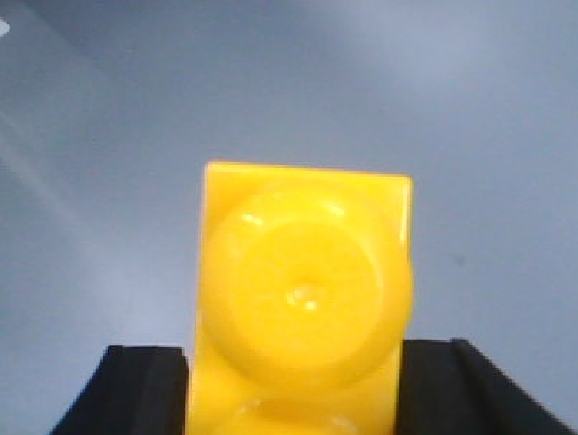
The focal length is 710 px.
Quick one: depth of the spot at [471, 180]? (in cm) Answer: Approximately 123.0 cm.
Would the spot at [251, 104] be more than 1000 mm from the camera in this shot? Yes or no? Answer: Yes
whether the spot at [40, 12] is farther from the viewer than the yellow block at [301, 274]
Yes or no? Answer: Yes
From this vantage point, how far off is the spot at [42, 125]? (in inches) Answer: I'd say 47.0 in.
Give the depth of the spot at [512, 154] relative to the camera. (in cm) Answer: Approximately 125.7 cm.
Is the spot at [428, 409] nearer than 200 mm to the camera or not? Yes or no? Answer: Yes
